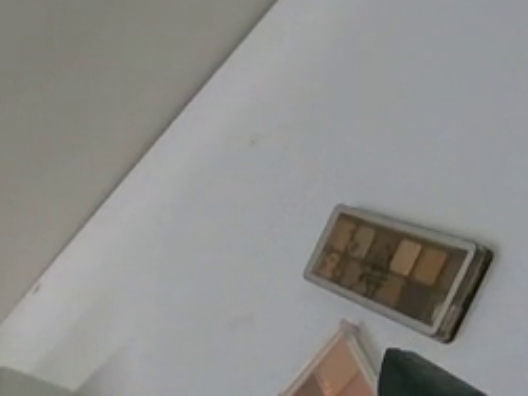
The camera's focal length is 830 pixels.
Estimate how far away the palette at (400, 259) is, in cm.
44.6
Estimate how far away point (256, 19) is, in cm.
76.2
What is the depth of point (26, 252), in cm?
99.8
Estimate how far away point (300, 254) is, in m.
0.546
